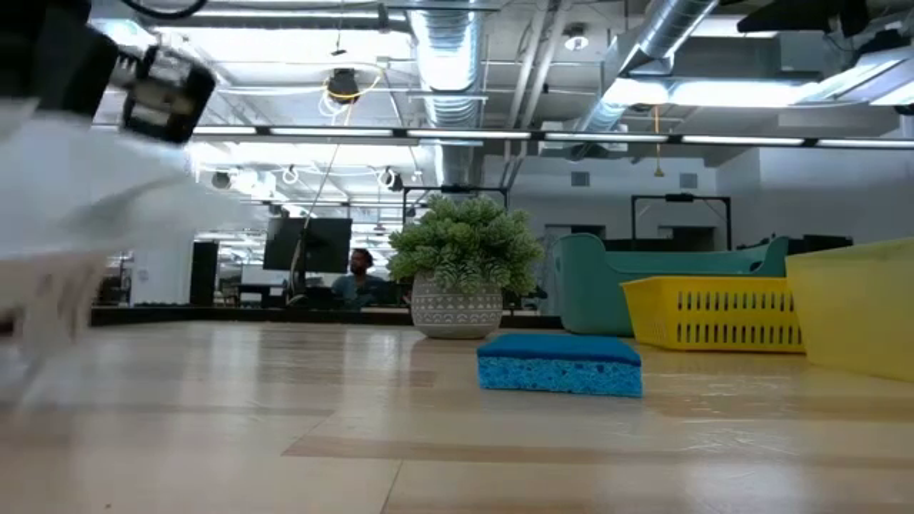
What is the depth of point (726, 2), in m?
0.442
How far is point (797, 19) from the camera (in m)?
0.452
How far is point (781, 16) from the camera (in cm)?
46.1
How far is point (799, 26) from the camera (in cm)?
46.0
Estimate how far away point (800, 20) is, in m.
0.451
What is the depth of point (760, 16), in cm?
47.2
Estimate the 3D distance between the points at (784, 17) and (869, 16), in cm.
7.1
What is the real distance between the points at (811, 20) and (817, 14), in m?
0.006
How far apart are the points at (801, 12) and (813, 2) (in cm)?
1.1
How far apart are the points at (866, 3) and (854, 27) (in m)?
0.023
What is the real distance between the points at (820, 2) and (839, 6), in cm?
2.7
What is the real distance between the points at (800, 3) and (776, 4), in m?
0.020
